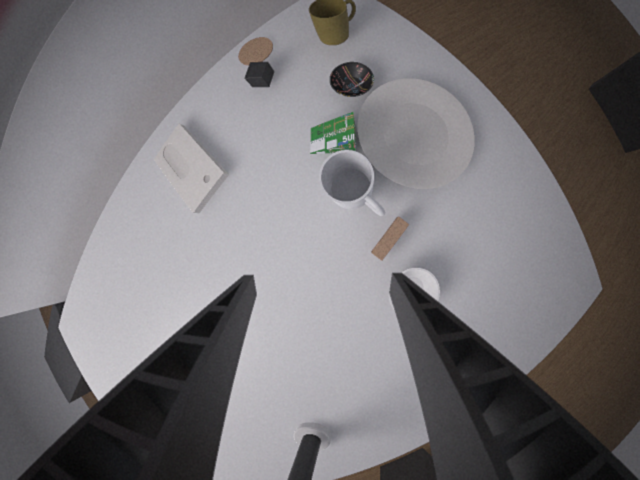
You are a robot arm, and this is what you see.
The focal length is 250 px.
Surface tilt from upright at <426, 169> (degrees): 70°
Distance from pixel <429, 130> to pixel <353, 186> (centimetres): 18.1 cm
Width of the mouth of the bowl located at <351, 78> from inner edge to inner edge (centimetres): 7.9 cm
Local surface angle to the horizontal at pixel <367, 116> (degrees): 25°
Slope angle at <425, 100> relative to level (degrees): 20°
